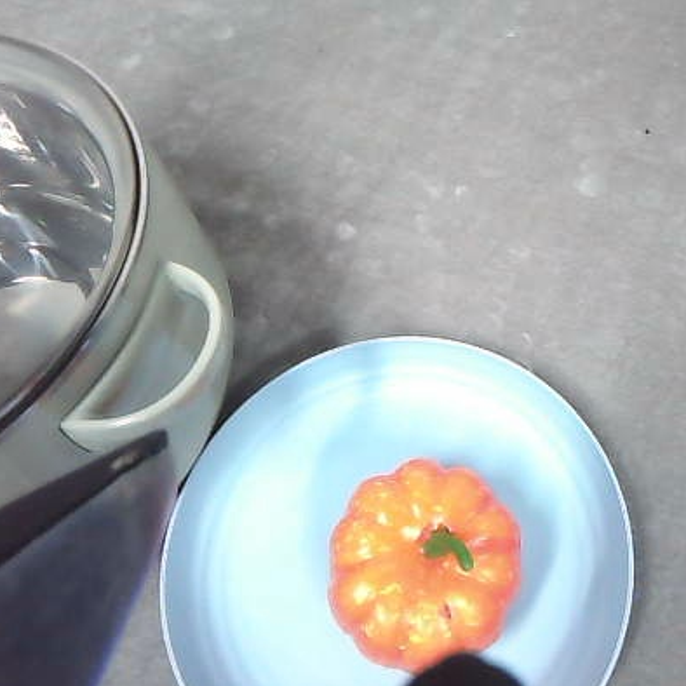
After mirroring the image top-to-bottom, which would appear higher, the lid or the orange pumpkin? The orange pumpkin
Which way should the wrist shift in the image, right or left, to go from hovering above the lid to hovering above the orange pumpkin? Right
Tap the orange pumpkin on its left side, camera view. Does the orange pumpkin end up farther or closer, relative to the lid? Farther
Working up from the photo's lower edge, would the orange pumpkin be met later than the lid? No
